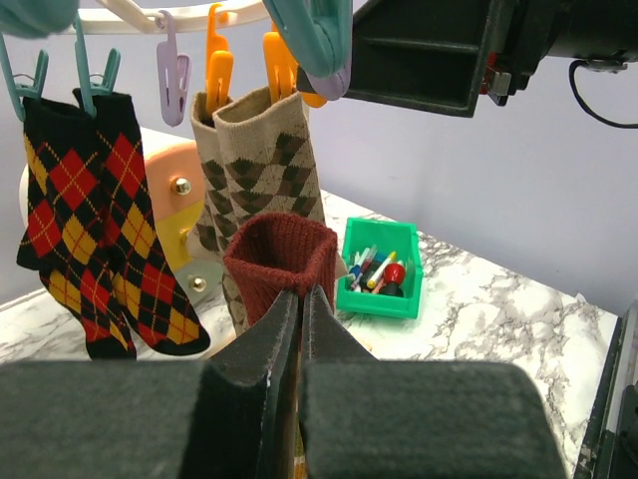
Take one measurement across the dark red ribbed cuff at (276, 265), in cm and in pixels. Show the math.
Physical size ≈ 4.2 cm
Opposite edges: (232, 275), (335, 252)
Size in the image = √((335 - 232)² + (275 - 252)²) = 106 px
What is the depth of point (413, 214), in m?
0.865
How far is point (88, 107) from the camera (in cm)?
30.7
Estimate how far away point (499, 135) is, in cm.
68.8
